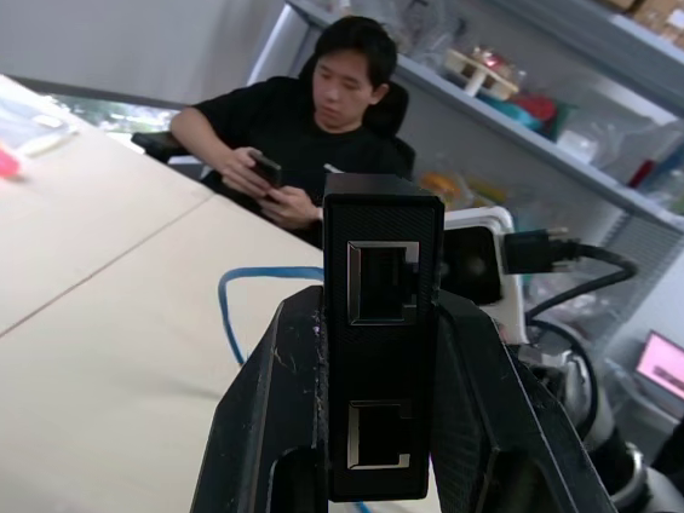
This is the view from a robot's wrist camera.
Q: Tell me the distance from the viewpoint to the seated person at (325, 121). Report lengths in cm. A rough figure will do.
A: 118 centimetres.
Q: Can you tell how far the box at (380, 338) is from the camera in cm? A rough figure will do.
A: 8 centimetres.
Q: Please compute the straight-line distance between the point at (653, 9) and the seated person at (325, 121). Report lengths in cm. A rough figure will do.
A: 85 centimetres.
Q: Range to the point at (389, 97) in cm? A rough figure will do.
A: 125 centimetres.
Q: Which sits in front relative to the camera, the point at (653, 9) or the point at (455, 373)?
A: The point at (455, 373).
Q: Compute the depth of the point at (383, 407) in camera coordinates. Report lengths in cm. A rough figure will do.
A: 9 centimetres.
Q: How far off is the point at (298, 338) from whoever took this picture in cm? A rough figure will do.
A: 7 centimetres.
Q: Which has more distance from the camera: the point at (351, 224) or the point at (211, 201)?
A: The point at (211, 201).
